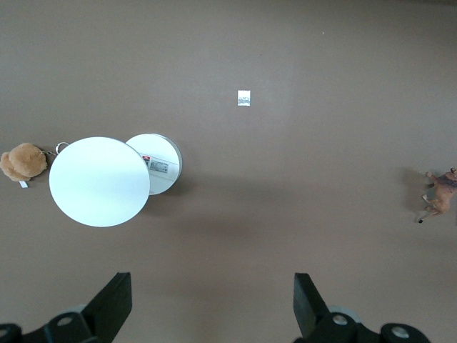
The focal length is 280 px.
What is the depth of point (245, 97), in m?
0.541
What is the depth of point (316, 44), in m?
0.528
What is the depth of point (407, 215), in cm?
59.3
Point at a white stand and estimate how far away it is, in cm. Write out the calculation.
Pixel: (161, 153)
Edge pixels: (147, 134), (170, 186)
Size in the image = √((170 − 147)² + (186 − 134)²) = 57 px
Physical size ≈ 10.8 cm
Depth = focal length × physical size ÷ size in the image = 280 × 10.8 ÷ 57 = 53.1 cm
